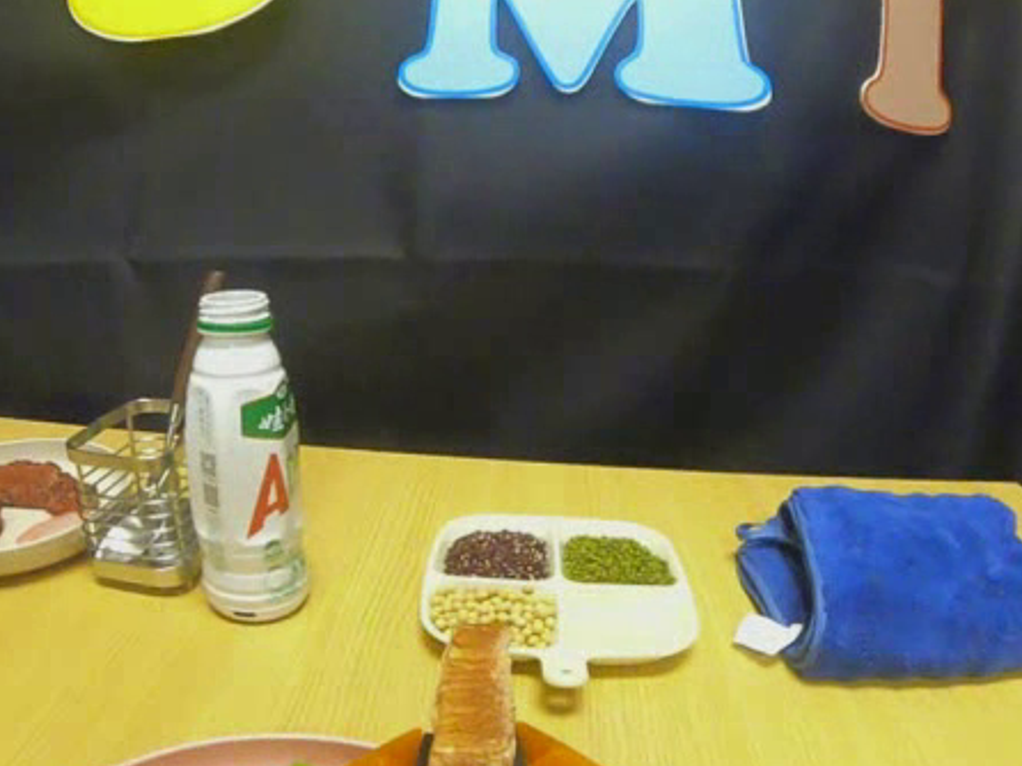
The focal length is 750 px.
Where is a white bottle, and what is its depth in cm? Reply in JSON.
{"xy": [244, 418], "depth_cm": 34.6}
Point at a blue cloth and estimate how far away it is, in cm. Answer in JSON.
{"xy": [906, 585], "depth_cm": 35.4}
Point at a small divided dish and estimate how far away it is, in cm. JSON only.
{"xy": [622, 620], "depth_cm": 39.6}
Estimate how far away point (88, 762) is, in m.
0.28
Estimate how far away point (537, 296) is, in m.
0.73
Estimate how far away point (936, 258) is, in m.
0.70
